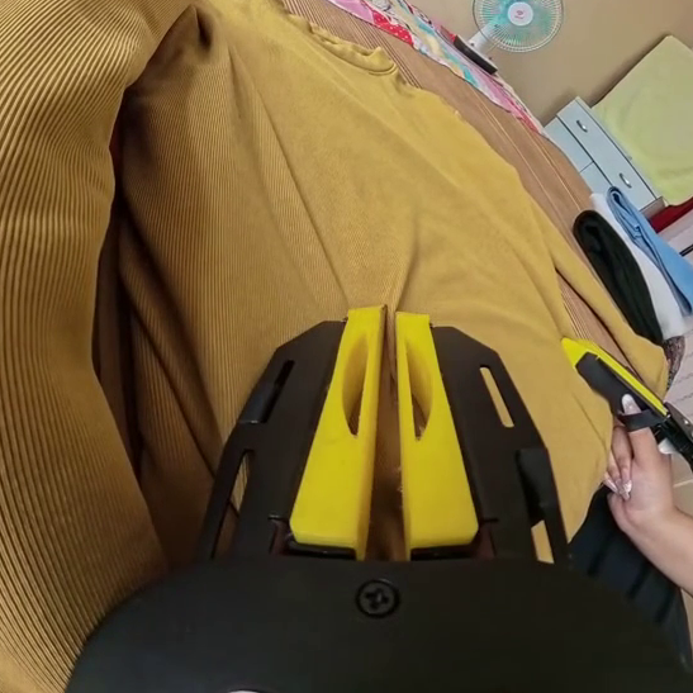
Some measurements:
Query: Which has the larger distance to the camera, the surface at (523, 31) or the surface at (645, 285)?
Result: surface at (523, 31)
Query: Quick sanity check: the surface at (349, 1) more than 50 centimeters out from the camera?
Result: Yes.
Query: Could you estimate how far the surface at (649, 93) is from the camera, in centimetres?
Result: 130.6
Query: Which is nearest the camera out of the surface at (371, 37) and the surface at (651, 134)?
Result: surface at (371, 37)
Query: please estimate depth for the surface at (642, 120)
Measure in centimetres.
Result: 139.4
